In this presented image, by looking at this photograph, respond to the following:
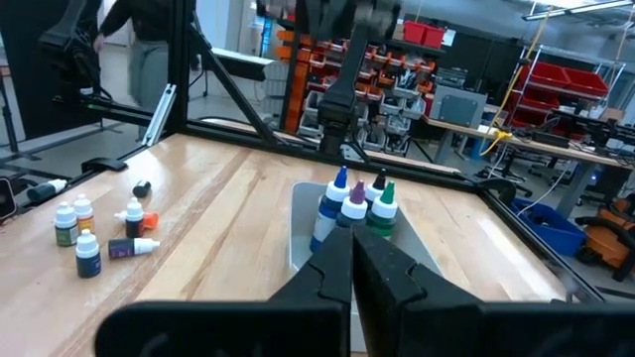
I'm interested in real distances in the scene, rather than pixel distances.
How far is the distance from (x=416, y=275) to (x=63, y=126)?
322.1cm

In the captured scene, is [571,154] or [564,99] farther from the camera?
[564,99]

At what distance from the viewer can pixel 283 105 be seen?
2595mm

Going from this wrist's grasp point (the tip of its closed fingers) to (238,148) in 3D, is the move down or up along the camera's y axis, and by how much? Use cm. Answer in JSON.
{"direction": "up", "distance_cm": 9.1}

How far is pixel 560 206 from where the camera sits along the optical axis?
2647 millimetres

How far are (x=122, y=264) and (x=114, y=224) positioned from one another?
7.9cm

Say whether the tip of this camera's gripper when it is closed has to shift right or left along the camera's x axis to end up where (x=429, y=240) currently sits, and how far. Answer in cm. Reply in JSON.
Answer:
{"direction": "right", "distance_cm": 16.5}

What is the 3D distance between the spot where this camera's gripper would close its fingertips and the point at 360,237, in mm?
19

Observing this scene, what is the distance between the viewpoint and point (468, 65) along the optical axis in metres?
3.967

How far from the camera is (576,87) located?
3.469 metres

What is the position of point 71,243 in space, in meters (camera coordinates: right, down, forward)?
(-0.264, 0.067, 0.341)

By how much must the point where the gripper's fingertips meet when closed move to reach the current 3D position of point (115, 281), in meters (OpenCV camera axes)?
(-0.209, 0.080, 0.203)

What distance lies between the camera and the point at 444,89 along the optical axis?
2147 millimetres

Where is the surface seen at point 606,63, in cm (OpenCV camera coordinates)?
(345.7, -140.1, 383.5)

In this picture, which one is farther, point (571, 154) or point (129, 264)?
point (571, 154)

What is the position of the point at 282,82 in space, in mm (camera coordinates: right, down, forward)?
(-295, -784, 2582)

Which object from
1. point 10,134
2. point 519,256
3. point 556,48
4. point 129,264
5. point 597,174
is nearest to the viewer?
point 129,264

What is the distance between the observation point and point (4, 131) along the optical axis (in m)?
2.080

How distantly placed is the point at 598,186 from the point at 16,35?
4916 mm

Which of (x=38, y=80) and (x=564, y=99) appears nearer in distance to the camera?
(x=38, y=80)

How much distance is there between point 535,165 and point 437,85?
2.352m

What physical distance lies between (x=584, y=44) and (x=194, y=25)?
5120mm

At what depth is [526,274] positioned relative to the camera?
0.475 metres

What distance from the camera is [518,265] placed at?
49.5 centimetres

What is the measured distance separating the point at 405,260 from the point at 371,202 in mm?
331

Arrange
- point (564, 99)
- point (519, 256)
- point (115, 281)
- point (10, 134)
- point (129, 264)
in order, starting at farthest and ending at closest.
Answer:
point (564, 99)
point (10, 134)
point (519, 256)
point (129, 264)
point (115, 281)

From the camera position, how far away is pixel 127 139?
2.765 m
